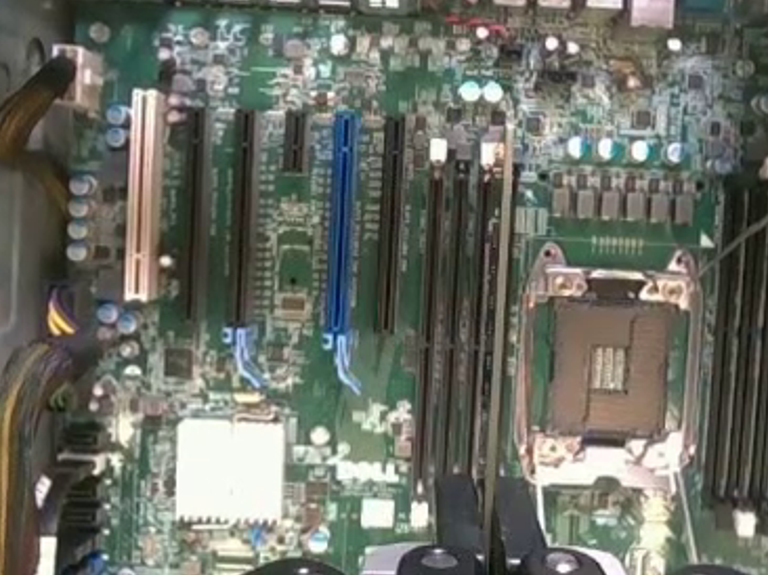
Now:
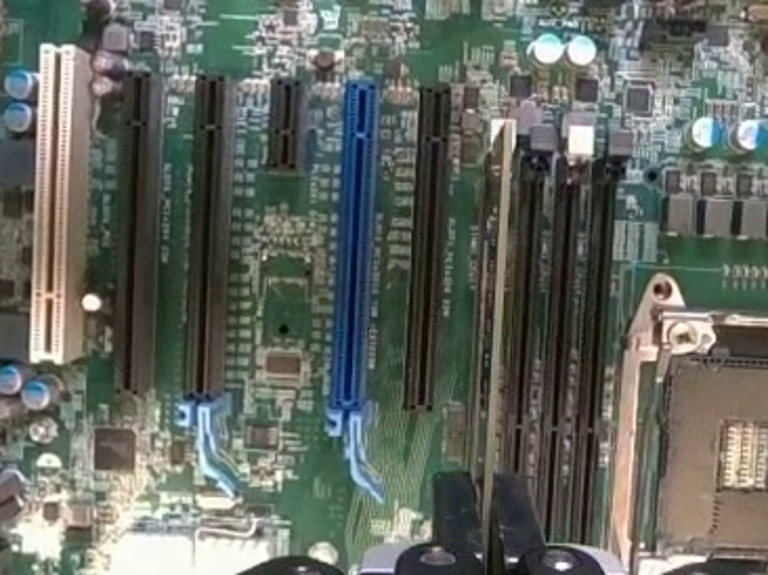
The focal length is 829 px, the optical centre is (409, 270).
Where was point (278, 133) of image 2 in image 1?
[290, 147]
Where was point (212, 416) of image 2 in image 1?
[246, 336]
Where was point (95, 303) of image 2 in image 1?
[168, 261]
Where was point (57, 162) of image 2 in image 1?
[143, 167]
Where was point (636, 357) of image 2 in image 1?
[532, 299]
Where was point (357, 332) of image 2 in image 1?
[343, 282]
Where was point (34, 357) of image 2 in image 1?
[127, 297]
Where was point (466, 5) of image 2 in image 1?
[417, 60]
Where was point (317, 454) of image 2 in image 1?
[316, 365]
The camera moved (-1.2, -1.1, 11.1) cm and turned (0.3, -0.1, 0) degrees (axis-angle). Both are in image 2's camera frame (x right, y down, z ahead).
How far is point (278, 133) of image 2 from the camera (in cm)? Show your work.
Same point in image 1: (290, 147)
Lens distortion: small
With the camera's turn undone = (290, 147) rotated by (-0.3, 0.1, 0) degrees = (292, 151)
Disparity in y = 151 − 133 = 18 px
Pixels from centre = 151 − 270 = -119 px
Depth = (focal length × move down − pixels from centre × move ahead) / disparity = (829 × (-1.1) − (-119) × 11.1) / 18 = (-911.9 − (-1320.9)) / 18 = 409 / 18 = 22.7 cm
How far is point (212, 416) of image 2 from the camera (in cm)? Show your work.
Same point in image 1: (246, 336)
Lens distortion: small
With the camera's turn undone = (246, 336) rotated by (-0.3, 0.1, 0) degrees = (247, 340)
Disparity in y = 340 − 416 = -76 px
Pixels from centre = 340 − 270 = 70 px
Depth = (focal length × move down − pixels from centre × move ahead) / disparity = (829 × (-1.1) − 70 × 11.1) / (-76) = (-911.9 − 777) / (-76) = -1688.9 / (-76) = 22.2 cm
